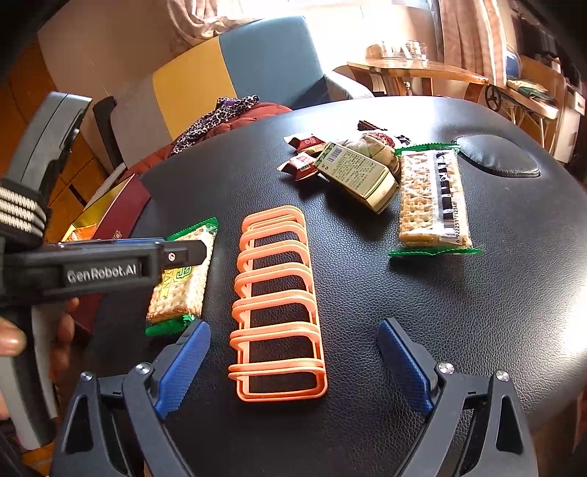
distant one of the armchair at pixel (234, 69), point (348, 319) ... The armchair at pixel (234, 69)
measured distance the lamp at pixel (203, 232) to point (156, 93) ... No lamp in this image
